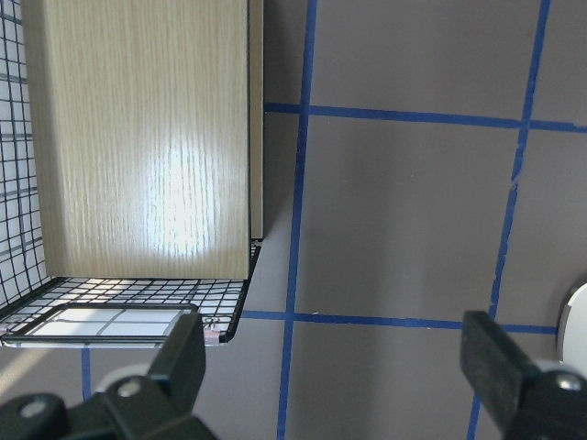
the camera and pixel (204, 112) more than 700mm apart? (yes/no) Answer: no
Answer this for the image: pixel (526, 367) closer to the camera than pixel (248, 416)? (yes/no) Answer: yes
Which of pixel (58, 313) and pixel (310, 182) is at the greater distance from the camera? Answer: Pixel (310, 182), it's more distant.
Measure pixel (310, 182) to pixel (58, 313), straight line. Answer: I get 271mm.
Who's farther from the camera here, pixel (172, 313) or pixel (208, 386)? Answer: Pixel (208, 386), by depth.
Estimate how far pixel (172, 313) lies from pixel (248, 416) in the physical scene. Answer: Best guess: 230mm.
